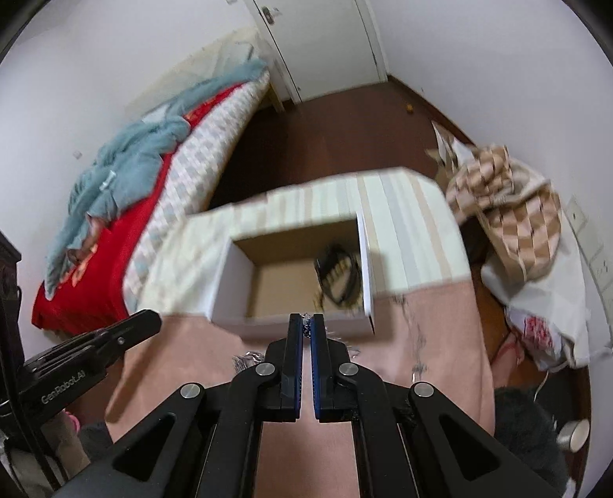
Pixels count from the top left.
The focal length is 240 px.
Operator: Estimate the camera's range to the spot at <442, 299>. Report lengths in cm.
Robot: Approximately 24.7 cm.
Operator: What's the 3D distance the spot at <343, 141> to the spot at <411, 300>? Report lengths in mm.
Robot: Approximately 1283 mm.
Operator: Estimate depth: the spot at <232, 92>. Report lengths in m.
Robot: Approximately 1.216 m.
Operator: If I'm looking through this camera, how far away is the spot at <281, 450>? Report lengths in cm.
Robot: Approximately 20.1 cm.
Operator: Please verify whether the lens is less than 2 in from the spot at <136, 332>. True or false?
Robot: False.
